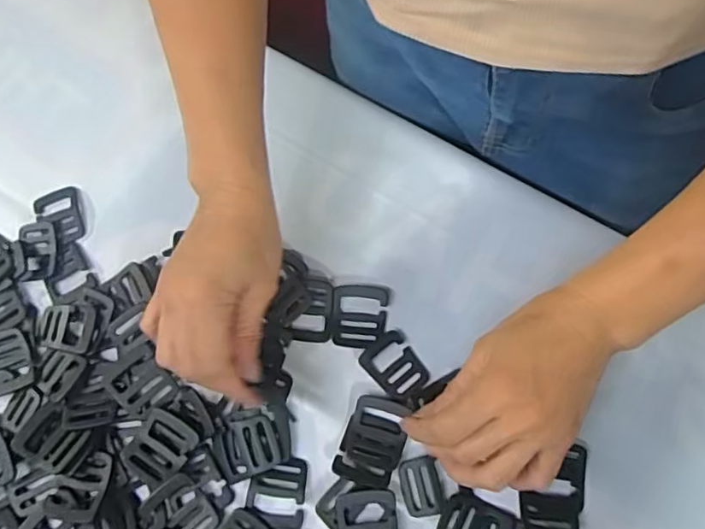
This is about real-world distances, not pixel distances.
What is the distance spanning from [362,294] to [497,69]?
171 millimetres

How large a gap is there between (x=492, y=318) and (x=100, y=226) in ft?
0.963

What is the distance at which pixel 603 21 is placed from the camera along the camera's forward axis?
302 mm

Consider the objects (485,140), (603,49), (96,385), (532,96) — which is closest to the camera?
(603,49)

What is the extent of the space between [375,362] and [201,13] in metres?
0.235

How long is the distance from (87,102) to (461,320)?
34.2 centimetres

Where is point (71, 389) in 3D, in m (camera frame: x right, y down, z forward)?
(-0.187, 0.083, 0.399)

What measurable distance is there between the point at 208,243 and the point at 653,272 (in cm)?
23.2

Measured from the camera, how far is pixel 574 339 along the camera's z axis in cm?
30.7

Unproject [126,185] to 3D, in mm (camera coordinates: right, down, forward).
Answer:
(-172, -60, 457)

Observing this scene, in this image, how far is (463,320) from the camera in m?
0.404

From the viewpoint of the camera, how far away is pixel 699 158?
1.301 ft

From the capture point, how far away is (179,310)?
1.085 feet

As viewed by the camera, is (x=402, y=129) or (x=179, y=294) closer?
(x=179, y=294)

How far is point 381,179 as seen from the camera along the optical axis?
0.445 m

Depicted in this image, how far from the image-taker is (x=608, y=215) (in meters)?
0.450

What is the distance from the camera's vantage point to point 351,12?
0.414 metres

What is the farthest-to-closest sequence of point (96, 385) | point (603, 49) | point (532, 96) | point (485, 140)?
point (485, 140) > point (96, 385) > point (532, 96) > point (603, 49)

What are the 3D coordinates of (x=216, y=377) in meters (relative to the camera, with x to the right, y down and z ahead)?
(-0.076, 0.063, 0.331)

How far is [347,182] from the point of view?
44.4cm

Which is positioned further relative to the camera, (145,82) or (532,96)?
(145,82)

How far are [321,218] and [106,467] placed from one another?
21.8 cm

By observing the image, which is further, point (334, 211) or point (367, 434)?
point (334, 211)
